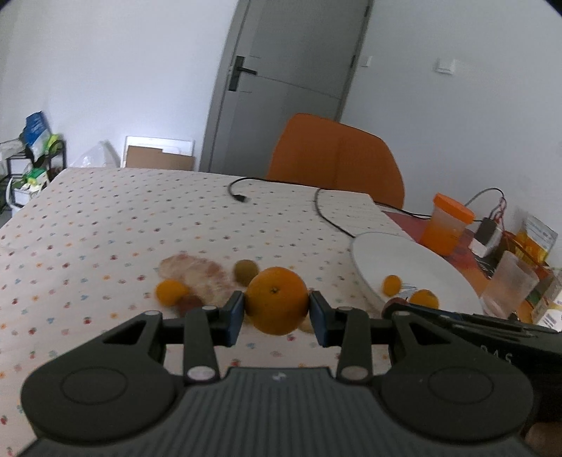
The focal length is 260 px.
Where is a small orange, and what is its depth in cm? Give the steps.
Pixel: (276, 300)
Edges: (276, 266), (276, 335)
Size in pixels = 335 - 266 = 69 px
Actual size ≈ 3.8 cm
Depth = focal length · actual size / size in pixels = 260 · 3.8 / 69 = 14.3 cm
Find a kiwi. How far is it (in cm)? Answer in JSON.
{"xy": [246, 270], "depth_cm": 25.7}
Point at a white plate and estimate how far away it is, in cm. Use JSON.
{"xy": [379, 254], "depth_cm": 34.8}
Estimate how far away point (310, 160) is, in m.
0.727
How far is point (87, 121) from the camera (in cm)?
122.8
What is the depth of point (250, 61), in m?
1.344
